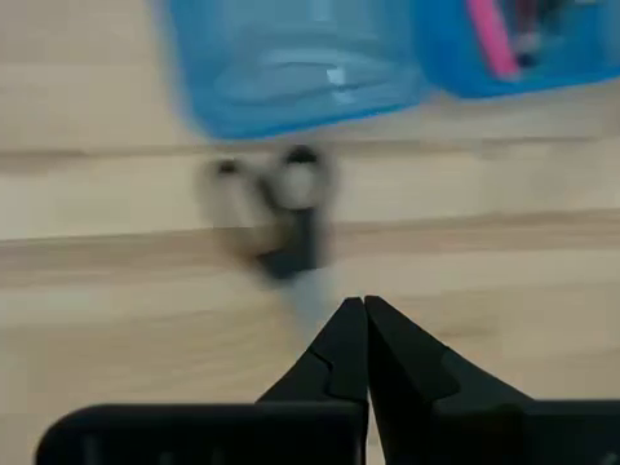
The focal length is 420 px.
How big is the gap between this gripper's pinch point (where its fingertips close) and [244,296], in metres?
0.13

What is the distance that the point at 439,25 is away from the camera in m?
0.21

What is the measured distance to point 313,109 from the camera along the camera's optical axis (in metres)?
0.22

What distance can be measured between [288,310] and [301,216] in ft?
0.17

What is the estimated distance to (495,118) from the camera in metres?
0.23

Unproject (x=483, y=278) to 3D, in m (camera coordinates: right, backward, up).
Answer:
(0.100, -0.237, -0.026)

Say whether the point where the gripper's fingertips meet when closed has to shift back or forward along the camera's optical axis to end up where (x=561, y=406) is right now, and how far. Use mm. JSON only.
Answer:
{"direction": "back", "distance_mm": 74}

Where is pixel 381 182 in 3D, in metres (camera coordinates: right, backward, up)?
(0.040, -0.230, 0.027)

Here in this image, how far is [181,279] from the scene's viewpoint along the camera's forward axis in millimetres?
223

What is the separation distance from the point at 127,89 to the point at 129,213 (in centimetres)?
6.4

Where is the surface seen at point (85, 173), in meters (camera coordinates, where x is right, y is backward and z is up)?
(-0.116, -0.218, 0.030)

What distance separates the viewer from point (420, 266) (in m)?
0.23

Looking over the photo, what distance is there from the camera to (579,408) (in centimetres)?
3.5

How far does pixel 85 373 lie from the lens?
8.68 inches

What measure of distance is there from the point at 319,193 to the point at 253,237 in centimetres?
4.2

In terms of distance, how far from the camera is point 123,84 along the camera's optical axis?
219 mm

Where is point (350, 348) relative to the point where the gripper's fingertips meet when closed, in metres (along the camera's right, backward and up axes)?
(-0.005, 0.034, 0.000)

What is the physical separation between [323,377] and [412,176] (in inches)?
7.24

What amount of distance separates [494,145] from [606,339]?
13.6 cm

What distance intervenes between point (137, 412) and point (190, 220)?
194 millimetres

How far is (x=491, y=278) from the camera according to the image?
237 millimetres

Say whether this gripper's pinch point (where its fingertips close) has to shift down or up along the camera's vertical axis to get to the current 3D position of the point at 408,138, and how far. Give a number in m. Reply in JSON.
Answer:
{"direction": "up", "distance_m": 0.072}
